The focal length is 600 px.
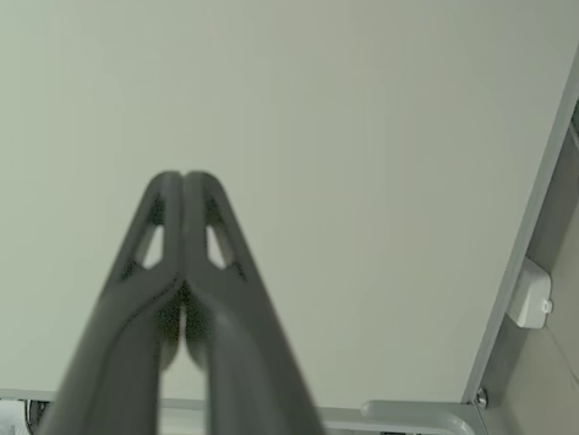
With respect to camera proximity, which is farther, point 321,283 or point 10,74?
point 321,283

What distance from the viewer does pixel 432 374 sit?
1.087 metres

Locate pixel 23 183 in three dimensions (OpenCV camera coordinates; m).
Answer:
(-0.372, -0.046, 0.795)

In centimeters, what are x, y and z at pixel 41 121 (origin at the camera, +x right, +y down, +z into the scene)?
(-32.7, -12.4, 74.6)

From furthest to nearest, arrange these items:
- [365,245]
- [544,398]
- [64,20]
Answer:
[544,398] → [365,245] → [64,20]

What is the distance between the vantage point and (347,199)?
86.7 centimetres

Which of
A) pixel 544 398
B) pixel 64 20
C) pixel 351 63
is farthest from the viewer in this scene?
pixel 544 398

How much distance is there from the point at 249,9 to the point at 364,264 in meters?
0.424

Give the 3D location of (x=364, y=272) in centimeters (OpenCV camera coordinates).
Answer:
(10.7, 8.1, 94.6)

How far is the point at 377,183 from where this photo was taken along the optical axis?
2.813 ft

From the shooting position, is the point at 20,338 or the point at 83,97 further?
the point at 20,338

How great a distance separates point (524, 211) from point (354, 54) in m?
0.352

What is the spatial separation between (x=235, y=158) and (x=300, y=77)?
141 millimetres

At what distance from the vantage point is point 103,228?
2.790 ft

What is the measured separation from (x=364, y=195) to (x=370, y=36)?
22.8cm

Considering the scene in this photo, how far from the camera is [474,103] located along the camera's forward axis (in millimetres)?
803

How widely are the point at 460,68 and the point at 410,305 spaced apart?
0.390 m

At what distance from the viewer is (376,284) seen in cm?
96.0

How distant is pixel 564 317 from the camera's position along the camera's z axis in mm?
965

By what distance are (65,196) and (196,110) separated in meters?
0.231

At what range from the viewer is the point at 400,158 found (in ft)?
2.750

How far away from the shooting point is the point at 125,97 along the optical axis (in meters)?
0.740

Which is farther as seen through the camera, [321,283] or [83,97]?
[321,283]
